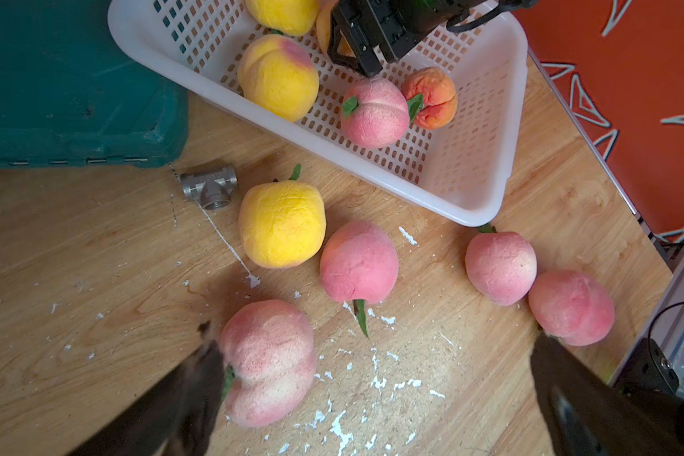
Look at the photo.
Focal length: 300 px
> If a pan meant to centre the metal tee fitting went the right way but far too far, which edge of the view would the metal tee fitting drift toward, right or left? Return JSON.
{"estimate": "right"}
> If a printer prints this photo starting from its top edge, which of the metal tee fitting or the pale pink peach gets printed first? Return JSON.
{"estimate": "the metal tee fitting"}
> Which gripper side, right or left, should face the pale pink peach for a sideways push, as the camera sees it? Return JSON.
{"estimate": "left"}
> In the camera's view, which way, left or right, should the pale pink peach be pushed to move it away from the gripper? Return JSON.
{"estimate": "left"}
